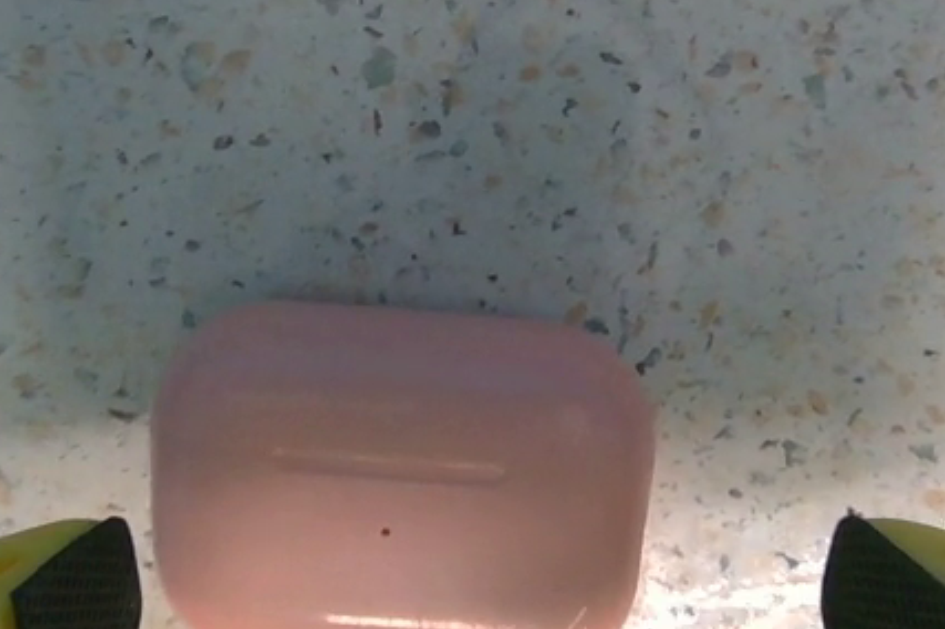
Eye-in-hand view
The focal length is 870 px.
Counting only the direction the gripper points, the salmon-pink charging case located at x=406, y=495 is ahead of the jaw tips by 0.005 m.
